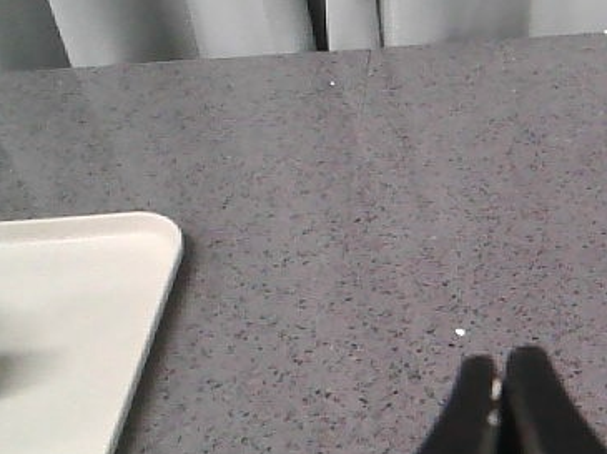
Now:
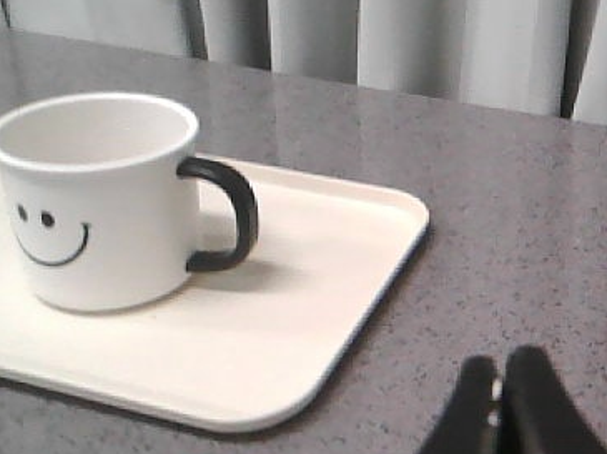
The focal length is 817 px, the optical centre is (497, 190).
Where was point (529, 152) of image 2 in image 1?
[288, 107]
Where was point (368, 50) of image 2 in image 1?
[69, 25]
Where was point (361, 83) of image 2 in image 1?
[76, 64]
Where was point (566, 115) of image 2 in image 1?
[322, 47]
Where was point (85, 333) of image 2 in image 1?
out of view
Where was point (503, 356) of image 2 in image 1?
[298, 387]
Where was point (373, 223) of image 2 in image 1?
[122, 259]
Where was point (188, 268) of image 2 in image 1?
out of view
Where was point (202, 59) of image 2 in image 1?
out of view
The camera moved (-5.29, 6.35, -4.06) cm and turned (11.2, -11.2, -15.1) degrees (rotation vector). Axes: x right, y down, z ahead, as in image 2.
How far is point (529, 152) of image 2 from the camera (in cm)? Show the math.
Same point in image 1: (288, 107)
Lens distortion: small
With the camera's turn undone = (288, 107) rotated by (-11.2, 11.2, 15.1) degrees = (458, 237)
Shift in y = 237 - 152 = 85 px
Pixels from centre = 237 - 190 = 47 px
Depth = (focal length * move down - pixels from centre * move ahead) / shift = (817 * 6.35 - 47 * (-4.06)) / 85 = (5187.95 - (-190.82)) / 85 = 5378.77 / 85 = 63.3 cm
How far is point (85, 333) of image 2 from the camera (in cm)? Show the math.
Same point in image 1: out of view, so can't triangulate
Estimated depth ≈ 40.1 cm
